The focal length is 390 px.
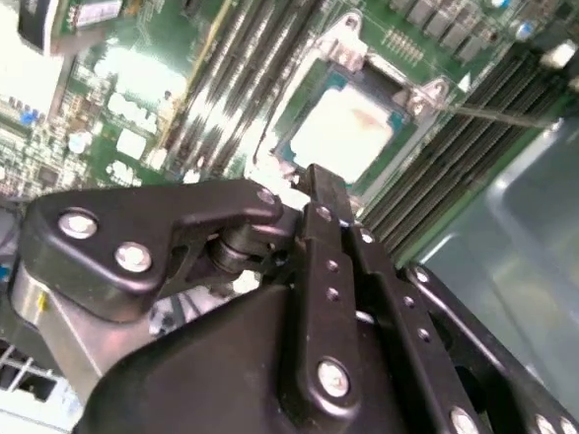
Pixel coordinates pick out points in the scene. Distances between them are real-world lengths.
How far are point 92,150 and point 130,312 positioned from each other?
0.18 meters

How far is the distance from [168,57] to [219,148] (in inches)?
2.04

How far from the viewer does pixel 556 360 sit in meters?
0.15

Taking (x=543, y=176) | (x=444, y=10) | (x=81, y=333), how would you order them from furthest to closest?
1. (x=543, y=176)
2. (x=444, y=10)
3. (x=81, y=333)

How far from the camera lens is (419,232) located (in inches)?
9.60

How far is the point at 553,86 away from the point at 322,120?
11.6 centimetres

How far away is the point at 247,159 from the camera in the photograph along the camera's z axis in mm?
220

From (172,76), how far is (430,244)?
0.591 feet

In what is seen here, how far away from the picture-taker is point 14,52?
0.18 meters

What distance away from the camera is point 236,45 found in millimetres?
187

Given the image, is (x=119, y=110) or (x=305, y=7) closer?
(x=305, y=7)

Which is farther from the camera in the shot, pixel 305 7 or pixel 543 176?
pixel 543 176

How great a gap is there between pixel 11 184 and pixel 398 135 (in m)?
0.23

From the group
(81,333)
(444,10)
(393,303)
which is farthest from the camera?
(444,10)

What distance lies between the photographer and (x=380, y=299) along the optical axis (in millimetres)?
96

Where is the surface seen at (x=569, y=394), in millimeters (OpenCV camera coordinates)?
(102, 64, 140)

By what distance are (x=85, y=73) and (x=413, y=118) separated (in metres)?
0.17

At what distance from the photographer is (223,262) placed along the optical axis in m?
0.11

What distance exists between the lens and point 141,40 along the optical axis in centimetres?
18.9

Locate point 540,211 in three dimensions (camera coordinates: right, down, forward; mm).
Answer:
(124, -3, 192)

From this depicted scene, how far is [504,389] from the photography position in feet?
0.30

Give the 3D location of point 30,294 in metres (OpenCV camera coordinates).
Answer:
(-0.045, 0.014, 0.068)
